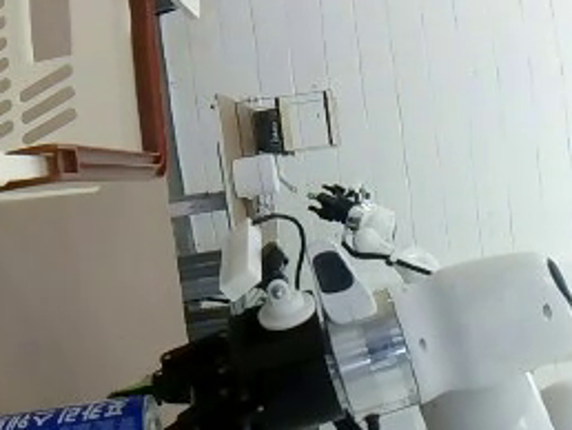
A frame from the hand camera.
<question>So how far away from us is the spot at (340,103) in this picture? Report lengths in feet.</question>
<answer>14.1 feet</answer>
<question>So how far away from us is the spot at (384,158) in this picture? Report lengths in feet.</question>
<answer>14.1 feet</answer>
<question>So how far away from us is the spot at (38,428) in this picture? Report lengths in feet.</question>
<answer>1.8 feet</answer>
